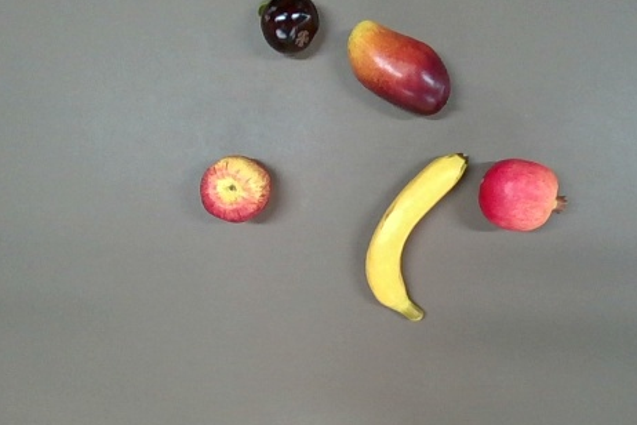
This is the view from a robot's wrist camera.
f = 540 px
Q: Left or right: which way does the apple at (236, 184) travel to reach the banana in this shot? Format: JSON
A: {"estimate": "right"}
Q: Estimate the width of the apple: is it below 4 centimetres? Format: JSON
A: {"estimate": false}
Q: With an aperture of 20 centimetres, is the gripper wide enough for the pinkish-red round fruit at (519, 198)? Format: JSON
A: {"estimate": true}
Q: Which side of the apple is the pinkish-red round fruit at (519, 198) on in the image, left or right? Format: JSON
A: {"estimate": "right"}
